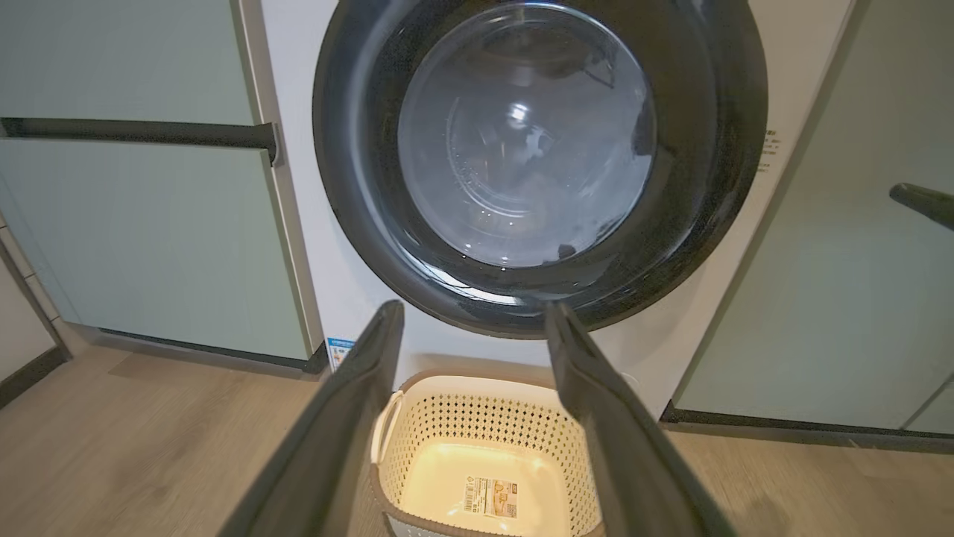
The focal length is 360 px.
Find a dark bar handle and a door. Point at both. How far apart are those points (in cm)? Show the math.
Dark bar handle: at (150, 133), depth ≈ 48.2 cm
Door: at (473, 308), depth ≈ 51.4 cm
Gap in the image plane ≈ 51.1 cm
Depth gap = 51.4 − 48.2 = 3.2 cm
Straight-line distance = √(gap in the image plane² + depth gap²) = √(51.1² + 3.2²) = 51.2 cm
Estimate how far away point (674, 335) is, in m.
0.54
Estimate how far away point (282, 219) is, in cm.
52.5
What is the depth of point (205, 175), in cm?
50.1
